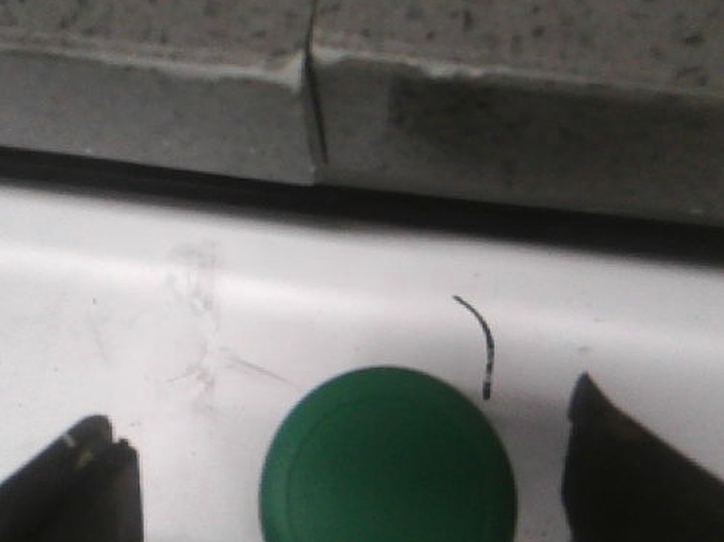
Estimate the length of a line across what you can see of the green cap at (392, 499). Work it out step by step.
Actual size ≈ 3.8 cm
Edge pixels: (259, 499), (516, 499)
Size in pixels = 516 - 259 = 257 px
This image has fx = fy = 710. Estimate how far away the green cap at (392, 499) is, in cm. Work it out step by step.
Depth = focal length · actual size / size in pixels = 710 · 3.8 / 257 = 10.5 cm
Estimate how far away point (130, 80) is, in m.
0.113
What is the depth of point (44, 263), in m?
0.197
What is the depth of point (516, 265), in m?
0.190
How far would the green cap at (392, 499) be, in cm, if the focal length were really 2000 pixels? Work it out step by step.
Depth = focal length · actual size / size in pixels = 2000 · 3.8 / 257 = 29.6 cm
